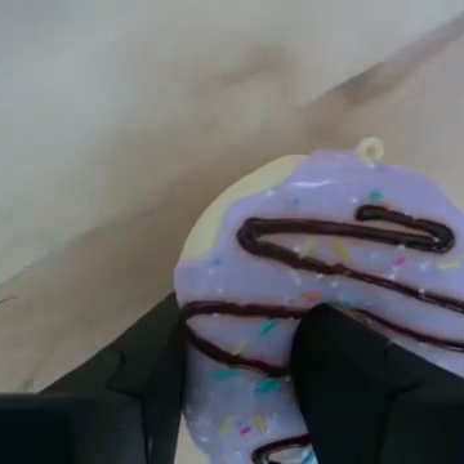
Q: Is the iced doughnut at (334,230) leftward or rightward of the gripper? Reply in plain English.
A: To line up with the iced doughnut at (334,230), the gripper must shift right.
